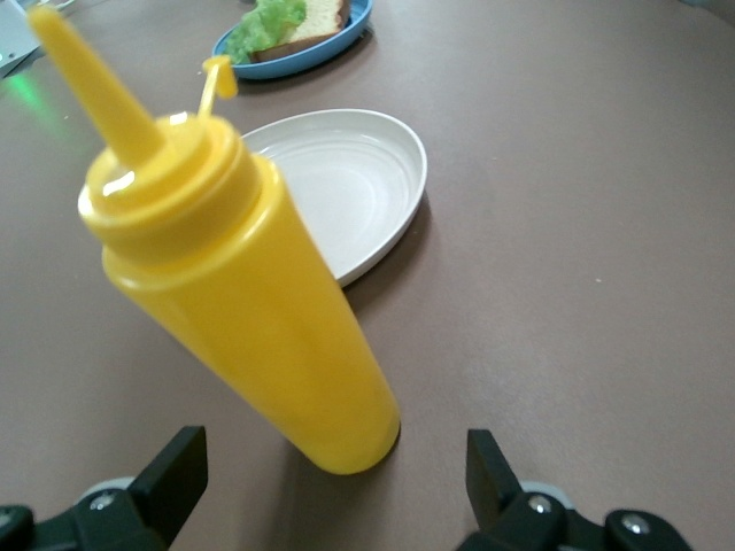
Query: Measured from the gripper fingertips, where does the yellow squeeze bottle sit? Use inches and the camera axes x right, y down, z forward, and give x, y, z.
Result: (-1.0, -2.8, -2.9)
